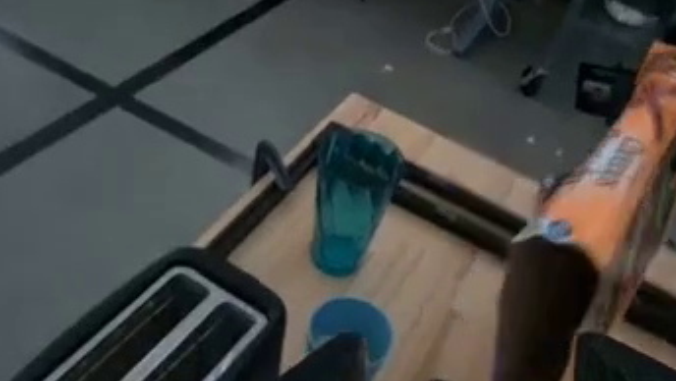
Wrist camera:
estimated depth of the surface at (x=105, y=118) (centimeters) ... 214.8
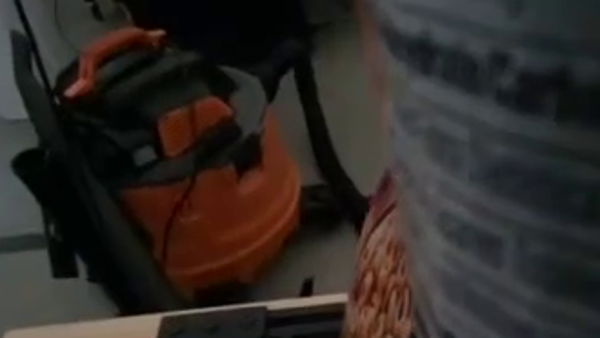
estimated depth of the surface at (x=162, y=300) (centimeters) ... 119.6
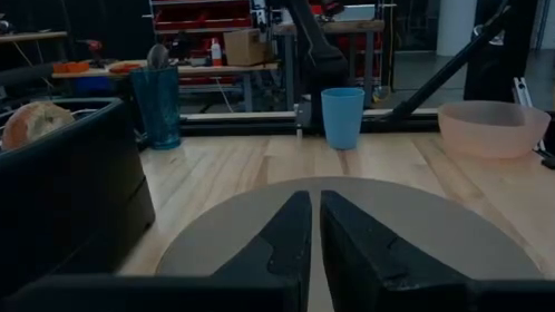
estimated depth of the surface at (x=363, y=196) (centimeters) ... 49.9
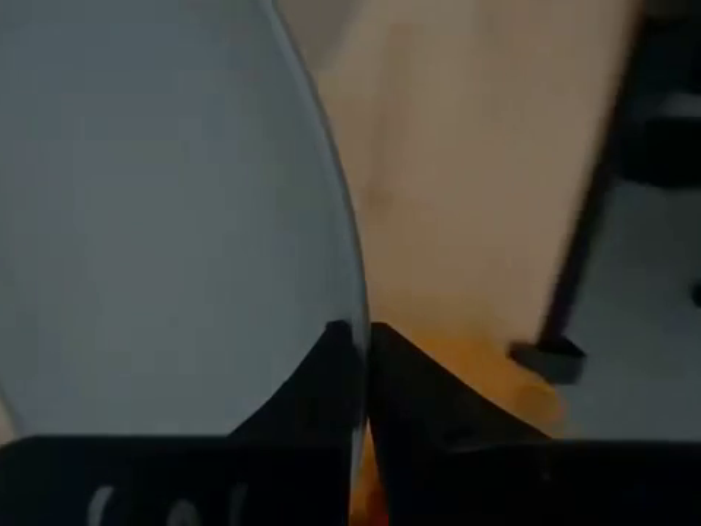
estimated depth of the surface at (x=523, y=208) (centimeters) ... 34.2
